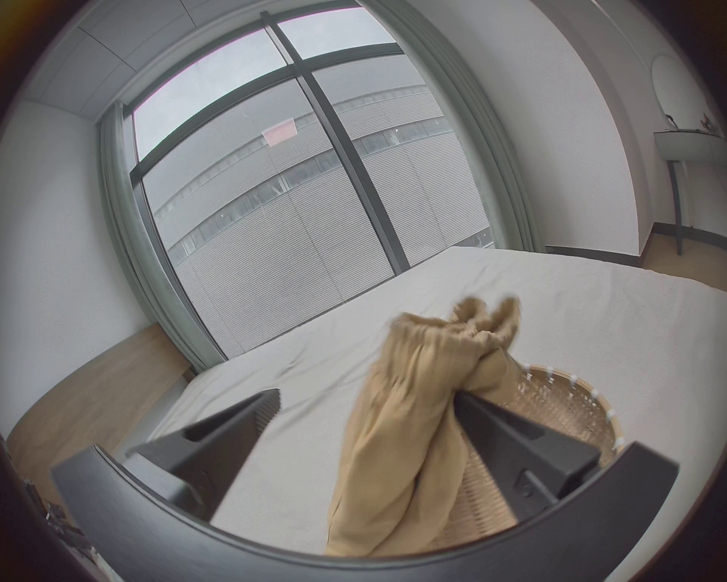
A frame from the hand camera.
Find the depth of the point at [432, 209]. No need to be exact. I'd say 44 inches.
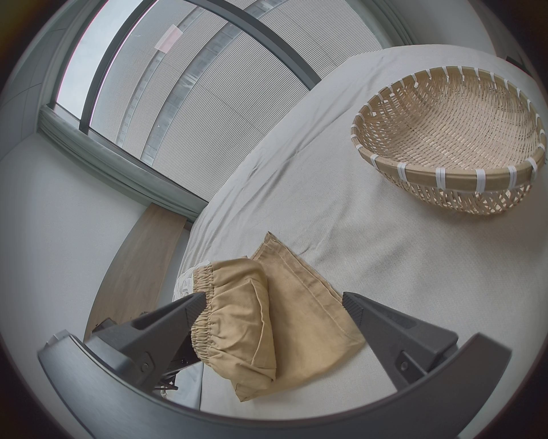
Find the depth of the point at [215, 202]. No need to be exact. I'd say 41 inches.
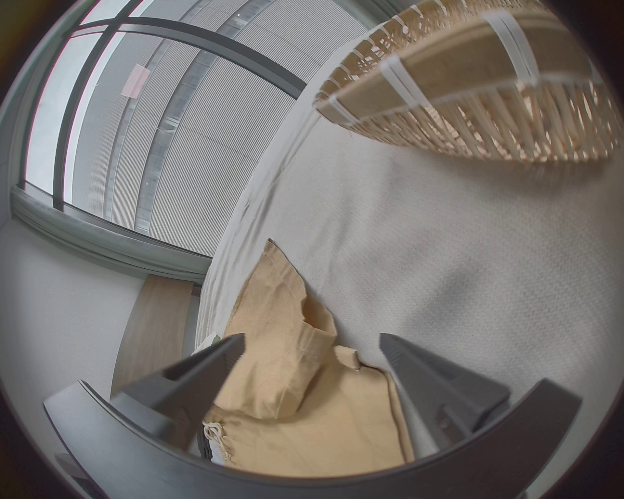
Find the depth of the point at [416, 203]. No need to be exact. I'd say 4 inches.
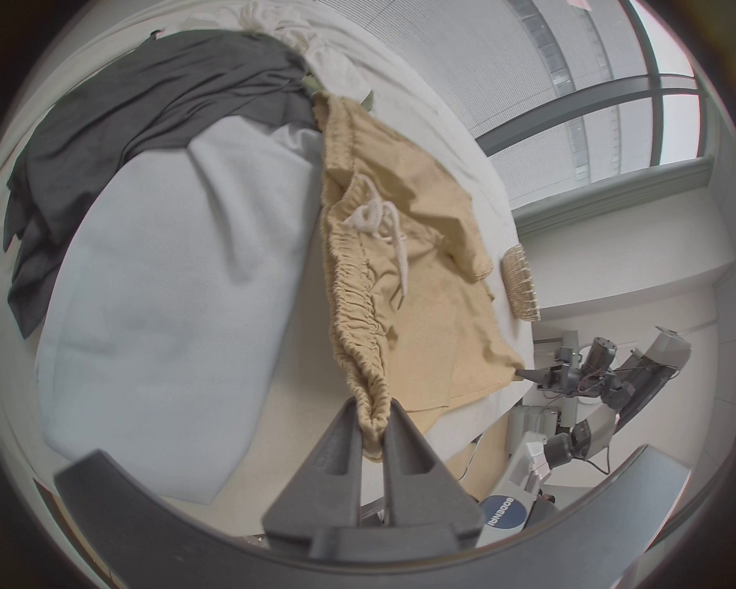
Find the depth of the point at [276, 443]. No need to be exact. I'd say 5 inches.
